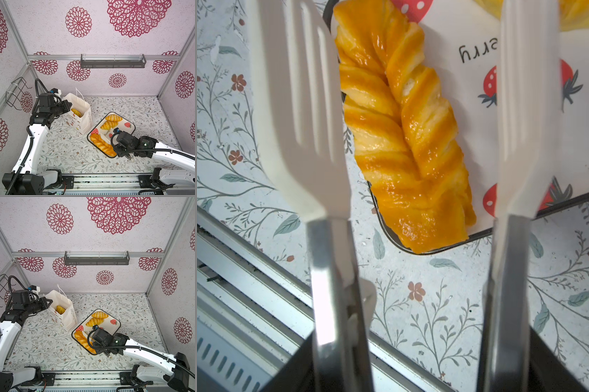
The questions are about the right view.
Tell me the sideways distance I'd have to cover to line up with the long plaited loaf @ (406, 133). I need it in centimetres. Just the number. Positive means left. +1.3
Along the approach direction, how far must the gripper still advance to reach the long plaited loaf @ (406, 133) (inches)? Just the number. 5.6
